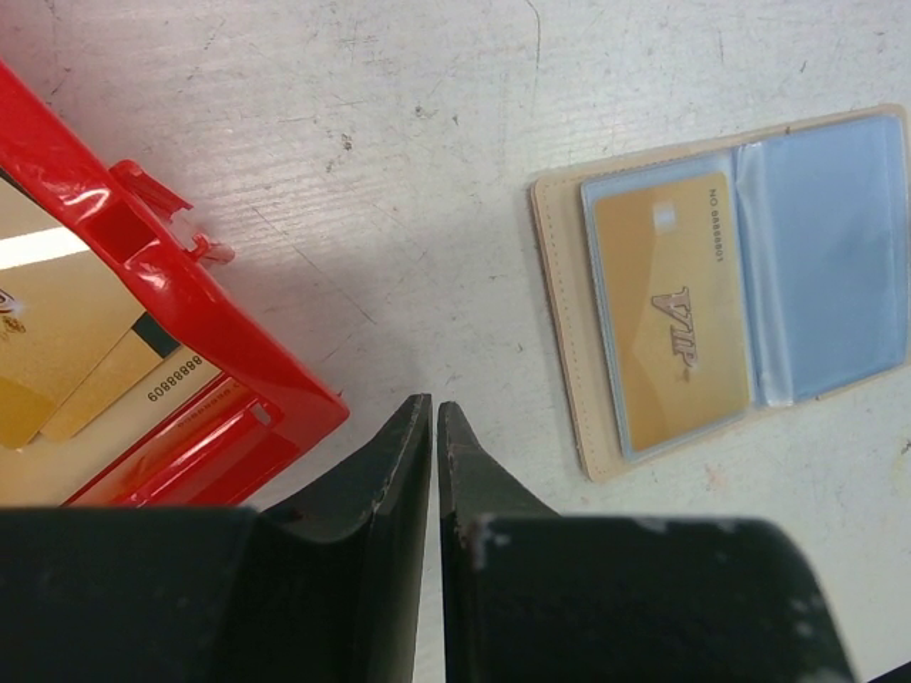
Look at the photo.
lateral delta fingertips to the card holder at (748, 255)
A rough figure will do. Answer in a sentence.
Centering the tool tip on the card holder at (748, 255) calls for a sideways translation of 107 mm right.
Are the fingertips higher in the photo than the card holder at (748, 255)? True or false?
False.
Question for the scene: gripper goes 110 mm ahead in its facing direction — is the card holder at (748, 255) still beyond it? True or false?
false
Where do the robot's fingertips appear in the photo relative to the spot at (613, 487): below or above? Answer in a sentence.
In the photo, the robot's fingertips are above the spot at (613, 487).
